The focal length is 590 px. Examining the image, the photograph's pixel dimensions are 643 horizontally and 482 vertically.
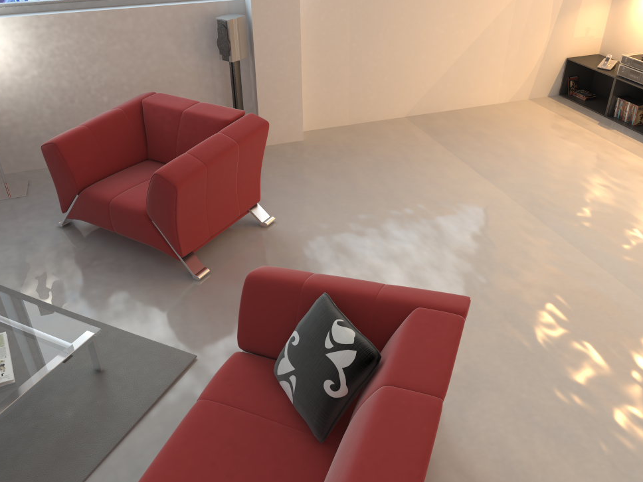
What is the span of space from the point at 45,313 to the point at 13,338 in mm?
194

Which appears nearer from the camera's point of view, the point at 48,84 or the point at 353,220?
the point at 353,220

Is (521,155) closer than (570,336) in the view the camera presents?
No

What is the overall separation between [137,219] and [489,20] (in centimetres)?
391

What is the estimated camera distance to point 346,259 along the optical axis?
3.73m

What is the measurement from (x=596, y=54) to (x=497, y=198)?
9.54 feet

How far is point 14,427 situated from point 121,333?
687 mm

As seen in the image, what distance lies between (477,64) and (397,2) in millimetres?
1115

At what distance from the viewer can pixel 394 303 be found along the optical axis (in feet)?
7.37

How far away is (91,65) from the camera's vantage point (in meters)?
4.60

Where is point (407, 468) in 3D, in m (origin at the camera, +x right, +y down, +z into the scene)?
(0.23, 0.62, 1.61)

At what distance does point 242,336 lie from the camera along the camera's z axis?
2.48 metres

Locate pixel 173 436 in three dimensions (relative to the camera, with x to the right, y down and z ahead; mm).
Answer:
(-536, 707, 2132)

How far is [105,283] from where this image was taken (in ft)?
11.6

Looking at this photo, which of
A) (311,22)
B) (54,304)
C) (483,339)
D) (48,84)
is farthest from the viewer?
(311,22)

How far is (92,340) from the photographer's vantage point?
9.18 ft

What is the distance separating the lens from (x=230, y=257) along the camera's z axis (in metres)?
3.76

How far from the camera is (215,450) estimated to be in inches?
81.3

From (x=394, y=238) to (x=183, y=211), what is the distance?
141cm

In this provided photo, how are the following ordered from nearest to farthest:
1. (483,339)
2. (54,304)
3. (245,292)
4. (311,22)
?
1. (245,292)
2. (483,339)
3. (54,304)
4. (311,22)

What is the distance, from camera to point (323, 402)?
207cm

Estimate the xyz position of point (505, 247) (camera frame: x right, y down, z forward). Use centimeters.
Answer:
(120, 4, 384)
